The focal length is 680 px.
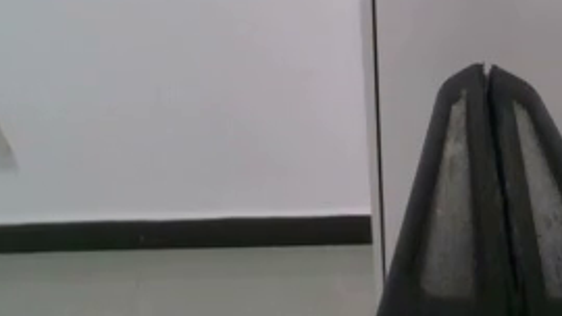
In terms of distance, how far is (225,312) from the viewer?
4.328 ft

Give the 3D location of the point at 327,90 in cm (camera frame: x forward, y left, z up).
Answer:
(112.5, -7.9, 11.1)

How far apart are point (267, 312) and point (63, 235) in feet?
1.39

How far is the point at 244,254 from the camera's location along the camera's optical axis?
4.573 feet

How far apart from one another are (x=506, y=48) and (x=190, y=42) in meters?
0.57

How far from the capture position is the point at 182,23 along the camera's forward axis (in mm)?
1065

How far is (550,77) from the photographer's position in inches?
26.23

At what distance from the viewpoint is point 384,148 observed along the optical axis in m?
0.75

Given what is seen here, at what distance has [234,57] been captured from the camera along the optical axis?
1098mm

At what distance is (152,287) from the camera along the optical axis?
137.6cm

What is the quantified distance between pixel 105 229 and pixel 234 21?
555mm

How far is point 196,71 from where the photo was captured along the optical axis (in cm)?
112.7

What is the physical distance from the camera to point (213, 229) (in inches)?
54.24

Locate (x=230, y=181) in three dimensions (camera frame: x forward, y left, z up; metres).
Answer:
(1.303, 0.086, -0.042)

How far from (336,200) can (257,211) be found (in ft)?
0.50

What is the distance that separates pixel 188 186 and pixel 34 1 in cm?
41.7

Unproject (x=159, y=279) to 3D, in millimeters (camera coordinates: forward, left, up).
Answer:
(1388, 219, -228)
